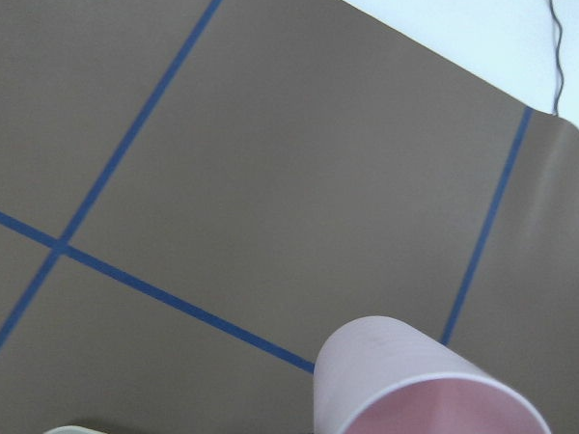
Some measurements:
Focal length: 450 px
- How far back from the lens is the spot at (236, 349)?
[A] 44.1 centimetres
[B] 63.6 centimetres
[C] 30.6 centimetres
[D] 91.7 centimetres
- A
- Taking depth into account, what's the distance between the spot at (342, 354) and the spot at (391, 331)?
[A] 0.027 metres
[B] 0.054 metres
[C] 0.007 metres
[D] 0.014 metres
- A
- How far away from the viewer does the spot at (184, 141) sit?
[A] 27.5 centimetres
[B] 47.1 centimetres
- B
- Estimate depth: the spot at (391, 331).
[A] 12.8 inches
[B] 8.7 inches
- B
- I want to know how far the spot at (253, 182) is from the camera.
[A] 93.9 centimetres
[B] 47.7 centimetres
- B
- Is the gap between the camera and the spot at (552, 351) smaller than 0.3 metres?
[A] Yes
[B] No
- B
